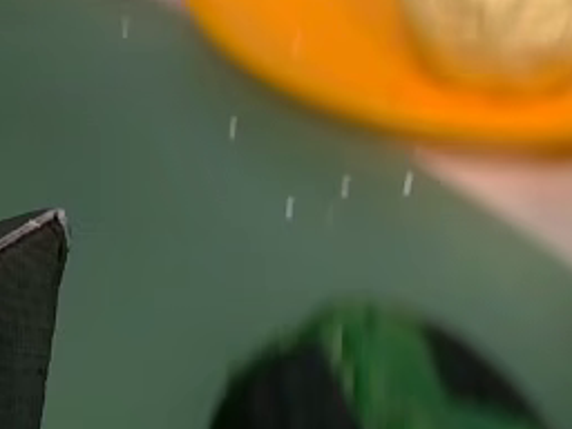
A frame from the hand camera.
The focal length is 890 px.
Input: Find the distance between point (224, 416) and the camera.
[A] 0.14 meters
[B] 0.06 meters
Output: A
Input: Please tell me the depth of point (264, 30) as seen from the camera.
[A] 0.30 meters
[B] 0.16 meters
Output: A
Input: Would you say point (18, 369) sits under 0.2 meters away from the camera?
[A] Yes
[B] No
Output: A
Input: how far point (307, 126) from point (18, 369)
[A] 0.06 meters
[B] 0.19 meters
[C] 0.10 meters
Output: B
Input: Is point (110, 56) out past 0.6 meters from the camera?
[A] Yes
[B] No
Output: B
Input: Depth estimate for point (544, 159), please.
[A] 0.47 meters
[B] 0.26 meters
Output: B
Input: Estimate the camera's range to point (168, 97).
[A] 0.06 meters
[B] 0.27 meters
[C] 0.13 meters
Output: B
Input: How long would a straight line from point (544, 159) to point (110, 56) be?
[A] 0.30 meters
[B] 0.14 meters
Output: B
